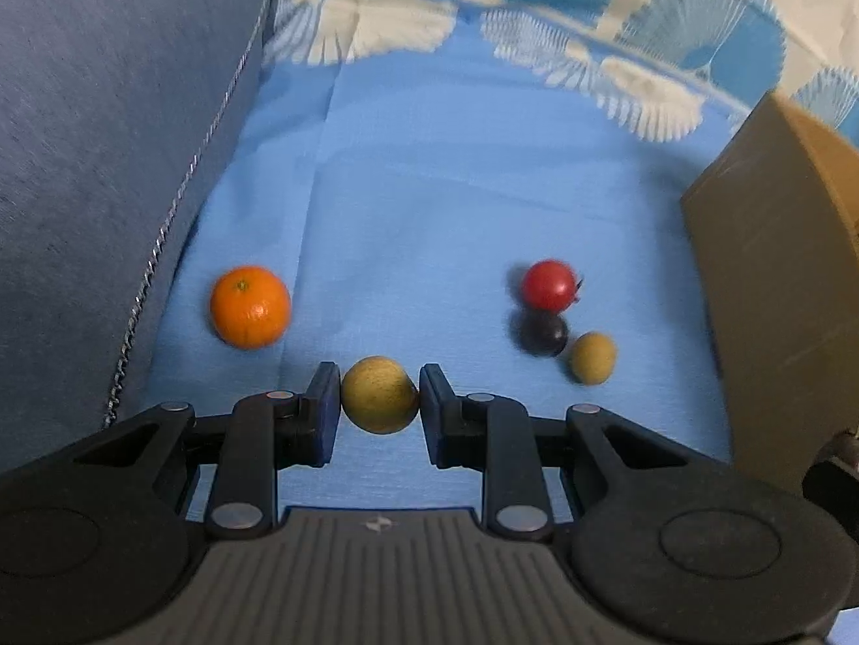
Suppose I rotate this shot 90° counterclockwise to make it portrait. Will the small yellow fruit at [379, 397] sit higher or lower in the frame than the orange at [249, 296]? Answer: Higher.
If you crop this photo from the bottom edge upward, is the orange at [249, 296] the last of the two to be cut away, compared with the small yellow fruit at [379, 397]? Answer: Yes.
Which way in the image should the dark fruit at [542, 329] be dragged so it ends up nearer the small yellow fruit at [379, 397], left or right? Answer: Left.
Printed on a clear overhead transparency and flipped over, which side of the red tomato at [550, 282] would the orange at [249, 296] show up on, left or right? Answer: Right.
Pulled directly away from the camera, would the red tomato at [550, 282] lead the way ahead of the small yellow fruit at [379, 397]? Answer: Yes.
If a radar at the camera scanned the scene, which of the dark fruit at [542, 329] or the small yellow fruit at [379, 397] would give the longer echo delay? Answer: The dark fruit.
